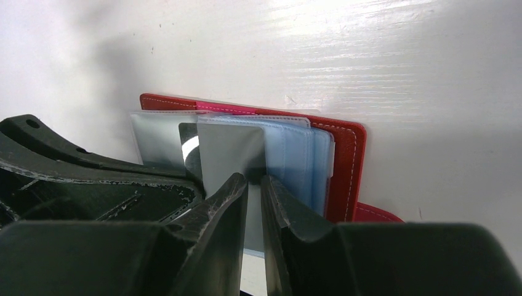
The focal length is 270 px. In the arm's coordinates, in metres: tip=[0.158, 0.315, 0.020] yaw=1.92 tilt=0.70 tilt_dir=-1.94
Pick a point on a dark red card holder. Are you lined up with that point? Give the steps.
Dark red card holder: pixel (343, 209)
Spot straight below the gripper: (257, 176)
Offset right in the image ≈ 0.047 m
Offset up in the image ≈ -0.008 m
Image right, in the arm's axes = (cos(yaw), sin(yaw)) = (cos(1.92), sin(1.92)) = (-0.342, 0.940)
Image up, in the arm's axes = (-sin(yaw), cos(yaw)) = (-0.940, -0.342)
Move = offset right · image right + offset up · image up = 0.047 · (-0.342, 0.940) + (-0.008) · (-0.940, -0.342) = (-0.009, 0.047) m
Goal = tip + move = (0.158, 0.315) + (-0.009, 0.047) = (0.149, 0.362) m
Length of the move = √((-0.009)² + 0.047²) = 0.048 m
Lined up (within 0.02 m)? 0.048 ≥ 0.02, so no
